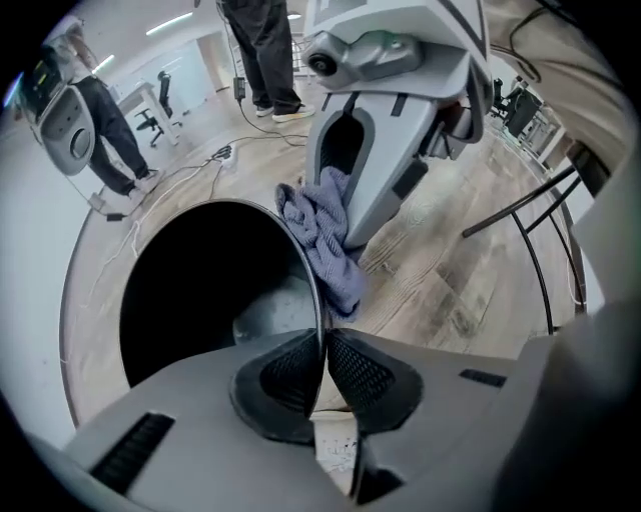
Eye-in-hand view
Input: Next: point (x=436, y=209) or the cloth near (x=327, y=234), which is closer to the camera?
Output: cloth near (x=327, y=234)
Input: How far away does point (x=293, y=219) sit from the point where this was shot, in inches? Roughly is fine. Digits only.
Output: 4
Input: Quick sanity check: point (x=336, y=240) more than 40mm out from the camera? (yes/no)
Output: yes
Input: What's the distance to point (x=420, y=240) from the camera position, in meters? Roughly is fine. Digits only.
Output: 0.37
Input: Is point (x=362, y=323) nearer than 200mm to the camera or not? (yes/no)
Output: no
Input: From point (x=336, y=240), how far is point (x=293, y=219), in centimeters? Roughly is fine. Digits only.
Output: 3
